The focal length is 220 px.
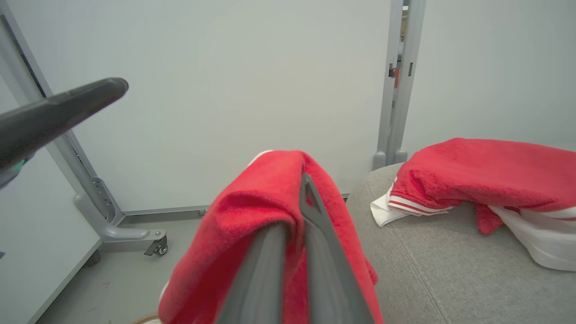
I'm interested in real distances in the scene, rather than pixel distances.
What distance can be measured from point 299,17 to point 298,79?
0.144 meters

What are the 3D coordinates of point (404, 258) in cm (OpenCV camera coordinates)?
(15.0, 12.5, 28.0)

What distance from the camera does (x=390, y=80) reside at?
608mm

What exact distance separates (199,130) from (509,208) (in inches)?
26.88

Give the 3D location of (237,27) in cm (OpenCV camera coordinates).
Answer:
(-12.4, -33.0, 53.6)

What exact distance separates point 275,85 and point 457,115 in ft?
1.805

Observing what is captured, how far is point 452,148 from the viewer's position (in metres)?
0.330

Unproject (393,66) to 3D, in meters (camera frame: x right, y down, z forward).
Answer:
(0.287, -0.256, 0.591)

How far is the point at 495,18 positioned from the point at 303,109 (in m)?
0.534

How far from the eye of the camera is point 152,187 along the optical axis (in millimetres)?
761

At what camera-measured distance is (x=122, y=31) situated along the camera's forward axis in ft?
1.742

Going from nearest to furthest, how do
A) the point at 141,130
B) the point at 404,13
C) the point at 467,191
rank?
the point at 467,191, the point at 404,13, the point at 141,130

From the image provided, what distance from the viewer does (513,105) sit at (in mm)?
630

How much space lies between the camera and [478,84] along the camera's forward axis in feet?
1.981

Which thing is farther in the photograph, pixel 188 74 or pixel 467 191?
pixel 188 74

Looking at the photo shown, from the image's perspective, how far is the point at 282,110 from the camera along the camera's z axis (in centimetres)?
64.0

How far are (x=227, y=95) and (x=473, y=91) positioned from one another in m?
0.700

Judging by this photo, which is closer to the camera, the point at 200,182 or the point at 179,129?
the point at 179,129

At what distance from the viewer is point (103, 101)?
111 millimetres

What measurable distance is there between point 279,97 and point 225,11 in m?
0.243

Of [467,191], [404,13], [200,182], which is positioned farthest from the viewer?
[200,182]

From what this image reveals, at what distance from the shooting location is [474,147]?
0.318 metres
